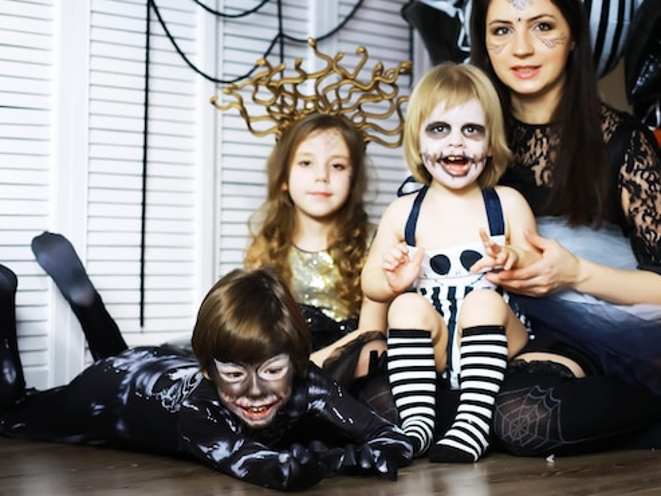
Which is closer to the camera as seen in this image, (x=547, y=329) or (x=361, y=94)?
(x=547, y=329)

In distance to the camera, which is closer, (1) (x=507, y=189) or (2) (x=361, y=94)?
(1) (x=507, y=189)

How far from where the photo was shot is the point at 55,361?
2.58 m

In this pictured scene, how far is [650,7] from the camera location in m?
2.47

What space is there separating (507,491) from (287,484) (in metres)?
0.36

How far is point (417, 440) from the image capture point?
1959 mm

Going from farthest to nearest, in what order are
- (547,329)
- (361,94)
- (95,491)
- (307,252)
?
(361,94) → (307,252) → (547,329) → (95,491)

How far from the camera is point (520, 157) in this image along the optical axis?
238cm

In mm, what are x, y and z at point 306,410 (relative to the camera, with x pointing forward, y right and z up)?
(1910, -44, -297)

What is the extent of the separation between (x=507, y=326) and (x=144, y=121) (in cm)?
116

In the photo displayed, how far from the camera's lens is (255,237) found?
8.87 ft

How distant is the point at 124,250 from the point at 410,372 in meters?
0.96

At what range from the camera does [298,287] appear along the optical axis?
8.56 ft

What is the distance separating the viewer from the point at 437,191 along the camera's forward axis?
2.26 m

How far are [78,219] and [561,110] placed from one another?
3.94 ft

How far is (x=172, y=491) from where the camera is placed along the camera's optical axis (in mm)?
1714

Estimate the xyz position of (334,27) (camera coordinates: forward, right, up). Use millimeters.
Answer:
(3076, 12, 649)

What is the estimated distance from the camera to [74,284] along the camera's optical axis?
253 centimetres

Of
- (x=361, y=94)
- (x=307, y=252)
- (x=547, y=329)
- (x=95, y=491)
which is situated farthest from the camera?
(x=361, y=94)

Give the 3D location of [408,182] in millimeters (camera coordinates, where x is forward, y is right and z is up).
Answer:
(2535, 189, 158)

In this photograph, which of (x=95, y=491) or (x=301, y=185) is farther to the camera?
(x=301, y=185)

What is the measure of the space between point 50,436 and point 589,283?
3.95 ft

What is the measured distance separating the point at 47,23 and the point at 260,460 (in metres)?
1.38
